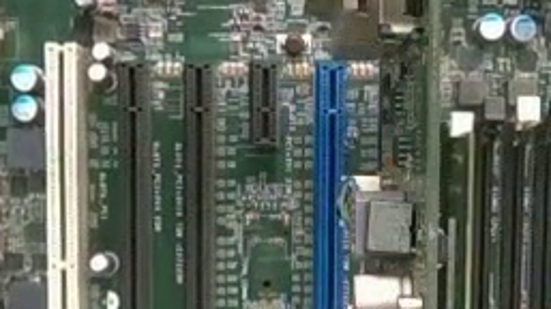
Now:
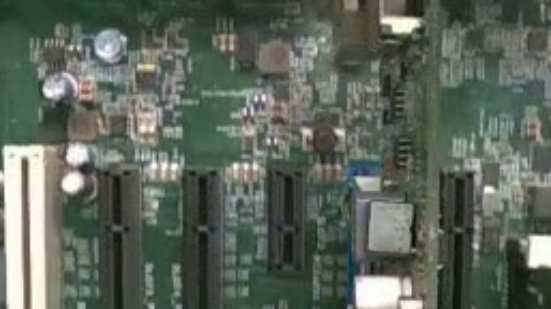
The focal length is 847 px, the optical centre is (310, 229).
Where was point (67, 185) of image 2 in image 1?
[93, 74]
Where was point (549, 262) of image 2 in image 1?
[466, 132]
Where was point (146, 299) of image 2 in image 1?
[154, 170]
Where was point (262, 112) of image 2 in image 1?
[246, 22]
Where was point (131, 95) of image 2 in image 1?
[143, 8]
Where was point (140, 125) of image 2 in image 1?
[150, 32]
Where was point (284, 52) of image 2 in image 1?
out of view
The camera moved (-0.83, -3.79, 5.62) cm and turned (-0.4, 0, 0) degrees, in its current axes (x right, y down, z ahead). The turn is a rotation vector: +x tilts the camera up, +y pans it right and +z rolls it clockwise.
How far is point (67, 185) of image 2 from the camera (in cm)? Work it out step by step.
Same point in image 1: (93, 74)
Lens distortion: small
With the camera's turn undone = (93, 74) rotated by (0.4, 0, 0) degrees = (93, 68)
Shift in y = 68 - 185 = -117 px
Pixels from centre = 68 - 229 = -161 px
Depth = (focal length · move down - pixels from centre · move ahead) / shift = (847 · (-3.79) - (-161) · 5.62) / (-117) = (-3210.13 - (-904.82)) / (-117) = -2305.31 / (-117) = 19.7 cm
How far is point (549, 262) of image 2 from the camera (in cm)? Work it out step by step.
Same point in image 1: (466, 132)
Lens distortion: small
With the camera's turn undone = (466, 132) rotated by (0.4, 0, 0) degrees = (466, 126)
Shift in y = 126 - 262 = -136 px
Pixels from centre = 126 - 229 = -103 px
Depth = (focal length · move down - pixels from centre · move ahead) / shift = (847 · (-3.79) - (-103) · 5.62) / (-136) = (-3210.13 - (-578.86)) / (-136) = -2631.27 / (-136) = 19.3 cm
